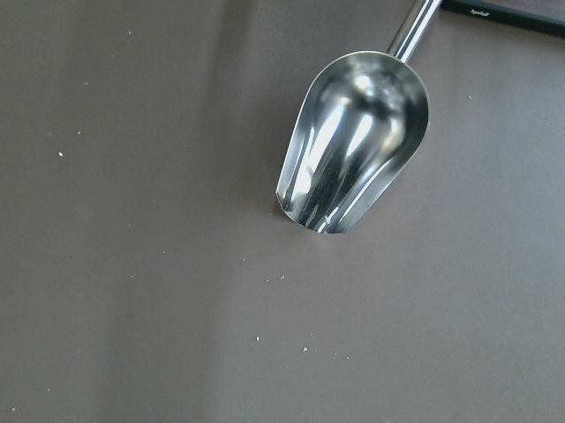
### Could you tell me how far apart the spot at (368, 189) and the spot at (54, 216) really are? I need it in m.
0.262

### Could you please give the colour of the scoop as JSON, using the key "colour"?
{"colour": "silver"}

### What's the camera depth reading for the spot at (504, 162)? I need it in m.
0.363

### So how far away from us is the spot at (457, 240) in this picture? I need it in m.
0.358

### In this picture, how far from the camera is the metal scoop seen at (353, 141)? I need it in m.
0.332

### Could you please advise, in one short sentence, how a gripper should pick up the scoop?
Grasp it firmly by its narrow handle, keeping the bowl level if it is holding anything.

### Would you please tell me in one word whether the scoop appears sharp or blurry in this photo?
Sharp

